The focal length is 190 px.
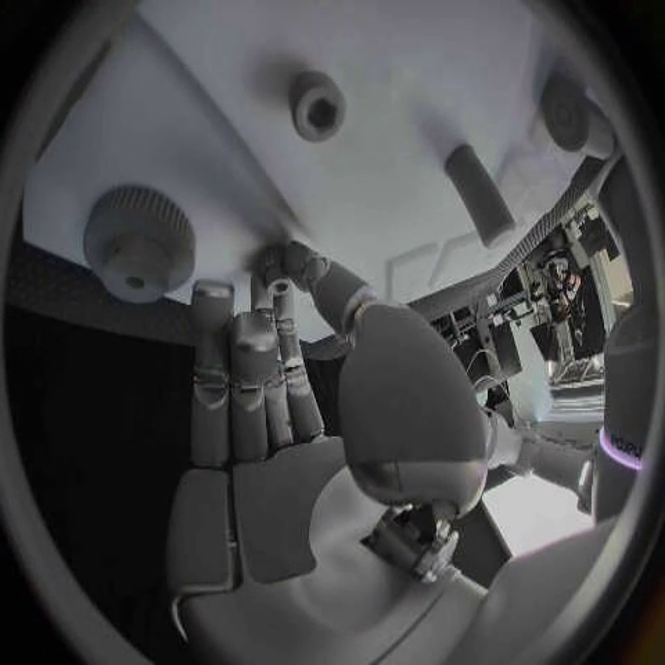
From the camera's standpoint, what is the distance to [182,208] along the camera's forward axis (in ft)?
0.206

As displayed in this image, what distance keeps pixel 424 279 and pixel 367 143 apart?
19.1 cm

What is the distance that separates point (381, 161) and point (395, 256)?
0.332 feet

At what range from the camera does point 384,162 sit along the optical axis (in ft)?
0.203

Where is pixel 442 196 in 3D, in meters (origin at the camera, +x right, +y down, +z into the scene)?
(0.067, -0.063, 0.085)

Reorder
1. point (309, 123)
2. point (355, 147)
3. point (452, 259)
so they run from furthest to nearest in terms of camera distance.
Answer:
point (452, 259) → point (355, 147) → point (309, 123)

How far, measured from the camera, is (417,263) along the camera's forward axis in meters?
0.165

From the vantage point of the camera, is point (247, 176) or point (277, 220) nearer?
point (247, 176)

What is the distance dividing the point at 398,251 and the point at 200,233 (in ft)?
0.474

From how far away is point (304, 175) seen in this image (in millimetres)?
61

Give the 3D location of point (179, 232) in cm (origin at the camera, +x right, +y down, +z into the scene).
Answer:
(-6.5, -3.5, 6.2)

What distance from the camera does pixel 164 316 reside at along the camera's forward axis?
13.2 centimetres

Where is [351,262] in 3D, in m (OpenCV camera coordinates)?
(0.019, -0.045, 0.147)

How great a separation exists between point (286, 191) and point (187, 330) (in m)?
0.178

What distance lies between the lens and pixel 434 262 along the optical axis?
0.174 m

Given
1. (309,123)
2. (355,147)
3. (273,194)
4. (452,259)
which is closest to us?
(309,123)

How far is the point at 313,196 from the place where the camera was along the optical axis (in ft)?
0.233

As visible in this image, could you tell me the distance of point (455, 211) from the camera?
102 mm

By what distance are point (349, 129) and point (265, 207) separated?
0.051 m

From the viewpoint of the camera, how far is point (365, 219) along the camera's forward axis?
0.097 meters

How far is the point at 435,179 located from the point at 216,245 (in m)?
0.121
